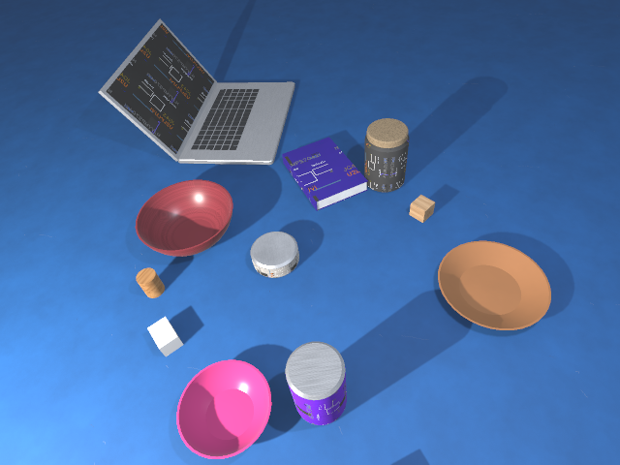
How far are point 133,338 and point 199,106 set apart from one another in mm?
641

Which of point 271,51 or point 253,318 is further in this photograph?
point 271,51

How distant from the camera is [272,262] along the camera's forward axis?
71.0 centimetres

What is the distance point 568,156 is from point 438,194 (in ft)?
0.98

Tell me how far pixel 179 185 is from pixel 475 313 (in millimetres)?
593

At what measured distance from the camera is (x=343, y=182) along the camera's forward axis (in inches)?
32.94

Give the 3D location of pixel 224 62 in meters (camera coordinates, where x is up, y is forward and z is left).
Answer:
(0.525, 1.271, 0.265)

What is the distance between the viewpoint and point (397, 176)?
812mm

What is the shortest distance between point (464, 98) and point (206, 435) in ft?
3.08

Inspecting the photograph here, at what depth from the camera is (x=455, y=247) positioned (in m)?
0.71

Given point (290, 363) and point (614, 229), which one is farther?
point (614, 229)

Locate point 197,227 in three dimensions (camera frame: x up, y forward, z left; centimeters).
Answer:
(1.1, 82.2, 22.5)

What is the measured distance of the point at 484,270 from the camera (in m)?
0.70

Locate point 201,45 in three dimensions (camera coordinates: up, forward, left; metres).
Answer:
(0.622, 1.365, 0.361)

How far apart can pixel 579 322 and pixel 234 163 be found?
2.377 feet

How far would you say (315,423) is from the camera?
1.829 ft

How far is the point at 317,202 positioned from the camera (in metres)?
0.81

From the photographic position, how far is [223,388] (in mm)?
603

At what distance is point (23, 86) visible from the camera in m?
1.28

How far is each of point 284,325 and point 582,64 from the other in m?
1.06

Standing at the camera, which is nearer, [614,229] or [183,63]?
[614,229]

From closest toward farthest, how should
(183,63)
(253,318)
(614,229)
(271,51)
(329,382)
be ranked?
(329,382), (253,318), (614,229), (183,63), (271,51)

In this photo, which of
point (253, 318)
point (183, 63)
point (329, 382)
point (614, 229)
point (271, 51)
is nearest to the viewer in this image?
point (329, 382)
